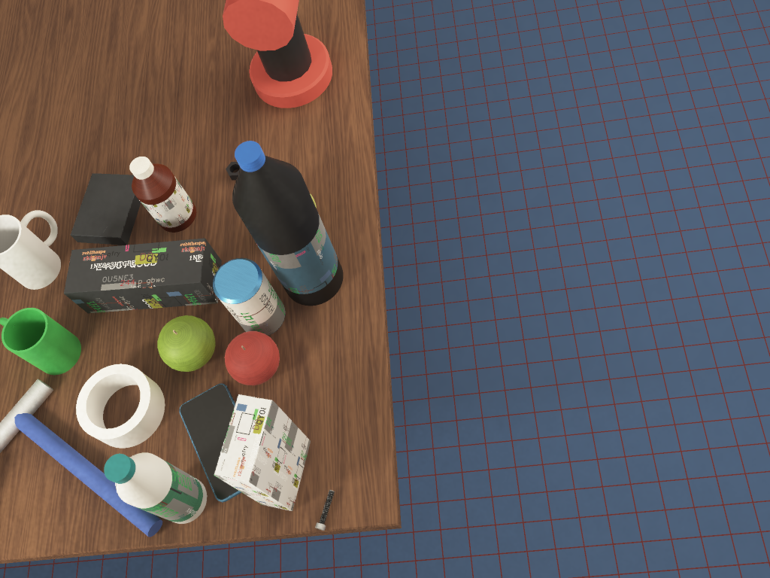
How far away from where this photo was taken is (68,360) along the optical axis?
109.3cm

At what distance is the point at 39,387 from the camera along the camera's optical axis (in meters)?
1.073

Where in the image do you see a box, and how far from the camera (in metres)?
(107, 211), 1.190 metres

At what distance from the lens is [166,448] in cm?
103.4

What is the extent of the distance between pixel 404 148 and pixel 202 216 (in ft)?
3.187

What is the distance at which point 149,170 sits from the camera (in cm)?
107.5

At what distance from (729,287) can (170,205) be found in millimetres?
1279

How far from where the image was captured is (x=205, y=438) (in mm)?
1023

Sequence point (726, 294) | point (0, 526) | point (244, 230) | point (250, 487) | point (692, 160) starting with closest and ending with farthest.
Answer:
point (250, 487) → point (0, 526) → point (244, 230) → point (726, 294) → point (692, 160)

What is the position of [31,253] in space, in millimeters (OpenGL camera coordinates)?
(-513, 52, -1118)

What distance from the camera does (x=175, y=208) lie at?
113.7cm

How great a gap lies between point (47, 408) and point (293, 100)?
1.949ft

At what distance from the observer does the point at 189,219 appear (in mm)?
1177

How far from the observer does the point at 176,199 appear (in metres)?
1.128

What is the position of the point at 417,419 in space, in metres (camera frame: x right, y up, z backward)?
(0.074, -0.295, -1.737)

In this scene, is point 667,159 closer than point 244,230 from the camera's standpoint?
No

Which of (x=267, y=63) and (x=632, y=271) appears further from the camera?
(x=632, y=271)

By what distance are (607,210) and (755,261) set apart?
353 mm
